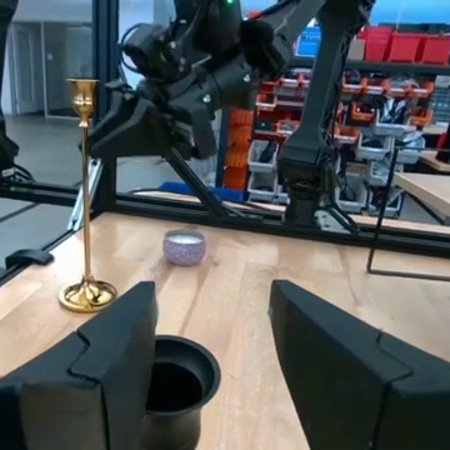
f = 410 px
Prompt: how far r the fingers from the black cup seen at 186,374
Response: 2.9 cm.

